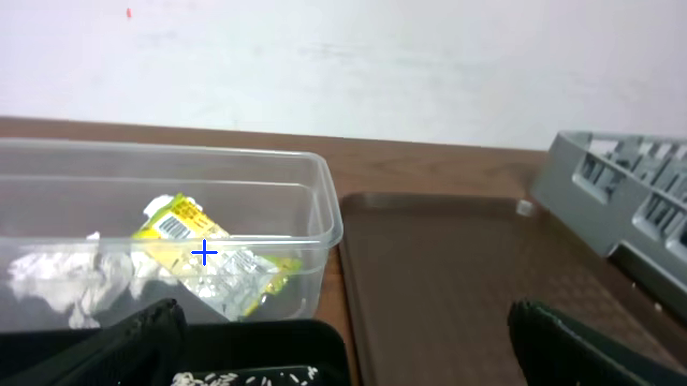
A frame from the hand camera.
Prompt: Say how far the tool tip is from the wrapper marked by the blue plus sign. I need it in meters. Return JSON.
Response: {"result_m": 0.16}

